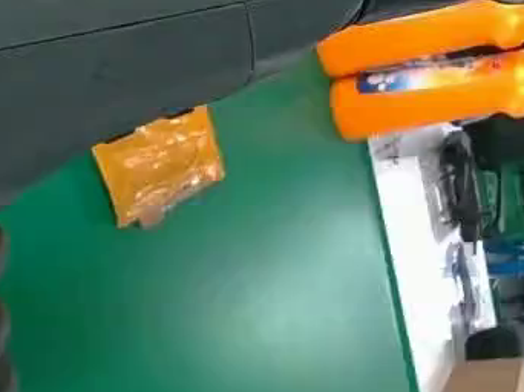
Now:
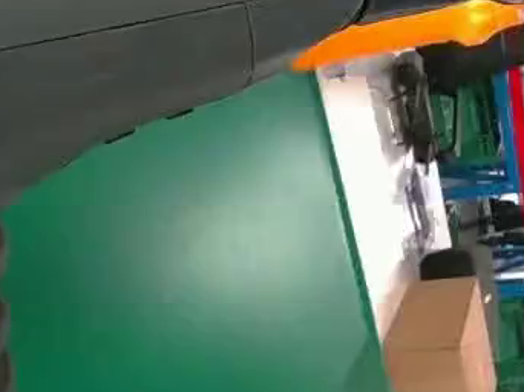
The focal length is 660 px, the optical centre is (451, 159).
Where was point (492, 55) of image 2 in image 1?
out of view
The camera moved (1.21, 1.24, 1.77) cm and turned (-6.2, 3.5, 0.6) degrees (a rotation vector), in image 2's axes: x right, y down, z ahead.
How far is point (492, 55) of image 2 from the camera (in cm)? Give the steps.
Match in image 1: out of view, so can't triangulate
Depth ≈ 225.6 cm
